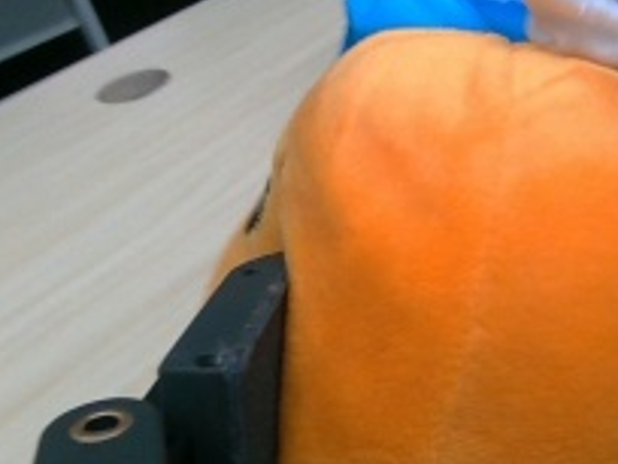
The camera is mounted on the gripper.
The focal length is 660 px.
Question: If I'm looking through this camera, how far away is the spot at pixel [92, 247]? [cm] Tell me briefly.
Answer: 33.0 cm, roughly.

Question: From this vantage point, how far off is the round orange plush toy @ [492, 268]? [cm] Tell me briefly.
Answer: Approximately 7.8 cm.

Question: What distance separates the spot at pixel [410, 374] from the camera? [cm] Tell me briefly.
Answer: The spot at pixel [410, 374] sits about 7.7 cm away.

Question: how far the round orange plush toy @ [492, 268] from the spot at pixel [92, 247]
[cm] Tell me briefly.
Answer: Looks like 28.0 cm.

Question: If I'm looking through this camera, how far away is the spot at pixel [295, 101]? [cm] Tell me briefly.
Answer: Close to 40.0 cm.

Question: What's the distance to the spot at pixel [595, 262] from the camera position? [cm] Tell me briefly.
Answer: About 7.7 cm.

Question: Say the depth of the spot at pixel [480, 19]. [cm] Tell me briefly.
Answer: Roughly 28.8 cm from the viewpoint.

